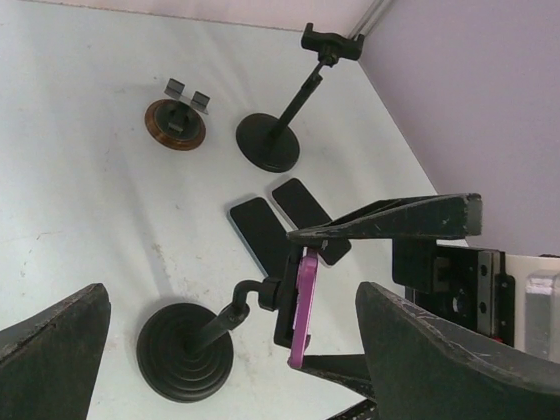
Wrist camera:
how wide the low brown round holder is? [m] 0.090
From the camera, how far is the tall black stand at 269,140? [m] 0.696
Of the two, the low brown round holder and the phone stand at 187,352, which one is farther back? low brown round holder
